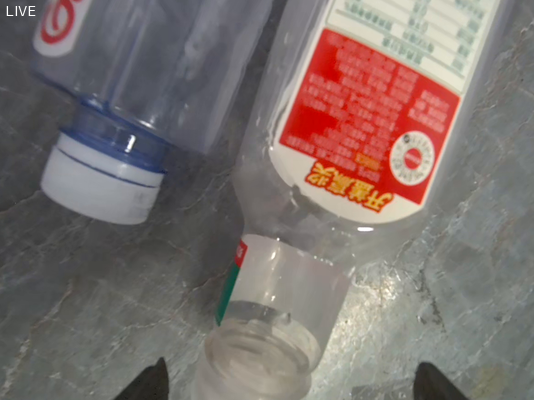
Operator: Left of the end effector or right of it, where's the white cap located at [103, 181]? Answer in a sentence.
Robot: In the photo, the white cap located at [103, 181] is found to the left of the gripper.
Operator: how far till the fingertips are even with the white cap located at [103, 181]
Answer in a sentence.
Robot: The forward offset of the white cap located at [103, 181] from the gripper's fingertips along the approach axis is 0.9 inches.
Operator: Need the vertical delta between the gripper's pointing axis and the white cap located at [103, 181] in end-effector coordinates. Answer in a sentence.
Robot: Looking through the wrist camera, the vertical separation between the gripper's forward line and the white cap located at [103, 181] is 2.1 inches up.
